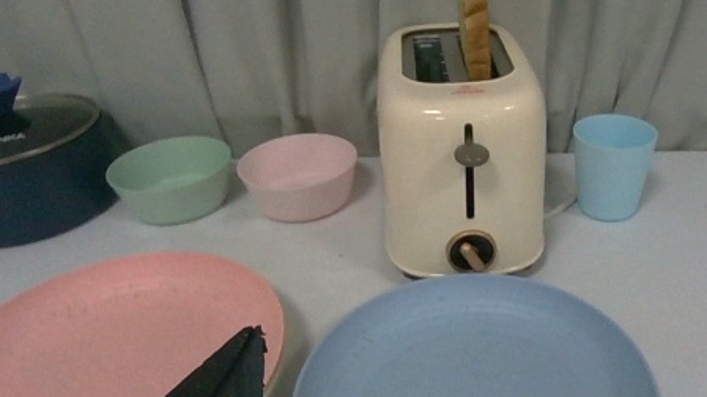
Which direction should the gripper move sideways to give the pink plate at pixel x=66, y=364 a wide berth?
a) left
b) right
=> b
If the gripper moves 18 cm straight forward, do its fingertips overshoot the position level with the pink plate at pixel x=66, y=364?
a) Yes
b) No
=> b
